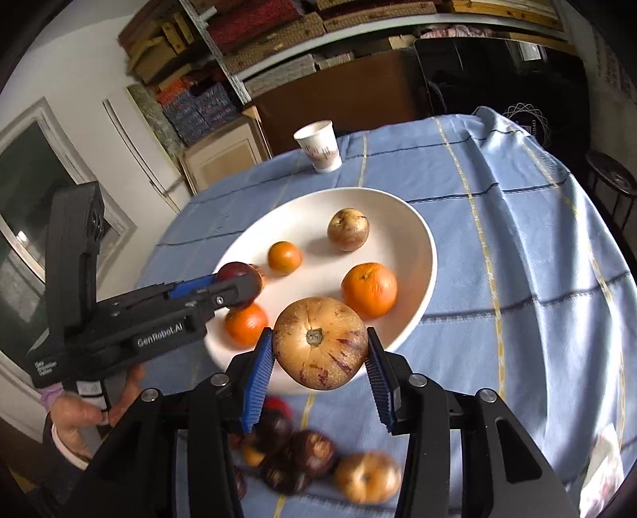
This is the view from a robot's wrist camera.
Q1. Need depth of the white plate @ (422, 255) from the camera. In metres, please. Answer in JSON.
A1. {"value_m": 0.205}

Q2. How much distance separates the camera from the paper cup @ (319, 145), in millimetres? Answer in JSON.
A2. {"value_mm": 384}

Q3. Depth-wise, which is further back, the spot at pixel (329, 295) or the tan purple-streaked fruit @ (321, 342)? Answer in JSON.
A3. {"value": "spot at pixel (329, 295)"}

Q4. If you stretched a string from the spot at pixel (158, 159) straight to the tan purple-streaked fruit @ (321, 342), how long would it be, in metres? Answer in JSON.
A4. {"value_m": 1.698}

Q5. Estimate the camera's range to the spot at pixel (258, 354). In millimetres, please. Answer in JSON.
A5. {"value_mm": 99}

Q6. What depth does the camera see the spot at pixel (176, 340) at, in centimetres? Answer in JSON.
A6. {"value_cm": 10.6}

